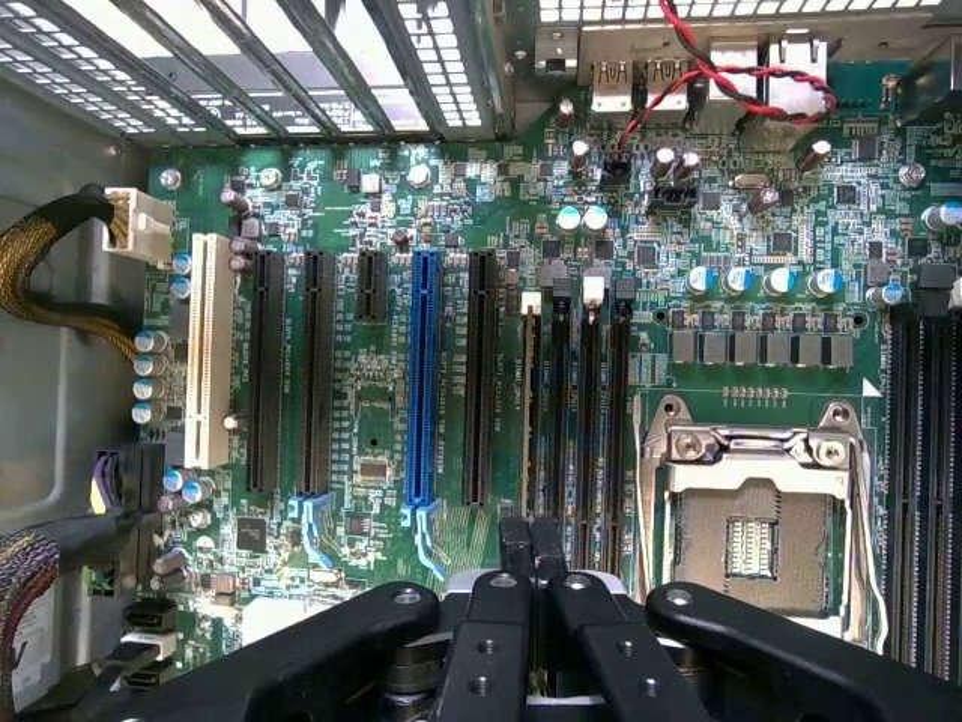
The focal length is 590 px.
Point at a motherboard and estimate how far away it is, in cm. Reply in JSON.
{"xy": [409, 346], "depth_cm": 21.9}
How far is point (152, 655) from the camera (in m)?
0.218
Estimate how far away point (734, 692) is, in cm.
9.4
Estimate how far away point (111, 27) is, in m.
0.152
